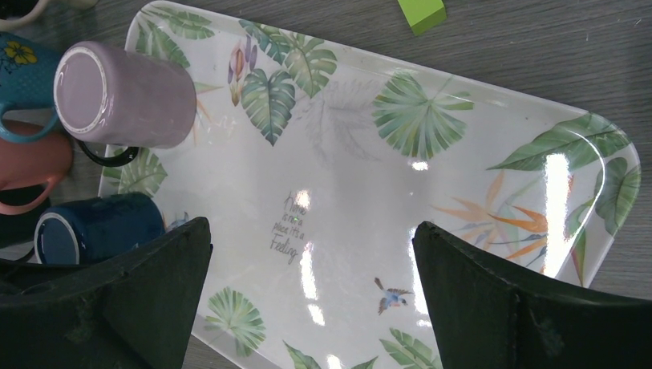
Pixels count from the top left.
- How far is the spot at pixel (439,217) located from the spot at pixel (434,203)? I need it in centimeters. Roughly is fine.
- 1 centimeter
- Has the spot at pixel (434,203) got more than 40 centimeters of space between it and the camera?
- No
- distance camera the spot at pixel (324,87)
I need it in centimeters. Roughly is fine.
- 29 centimeters
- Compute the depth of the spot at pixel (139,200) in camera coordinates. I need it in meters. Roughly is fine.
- 0.36 meters
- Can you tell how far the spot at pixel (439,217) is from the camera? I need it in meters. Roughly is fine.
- 0.26 meters
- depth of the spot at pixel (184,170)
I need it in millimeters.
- 353 millimeters
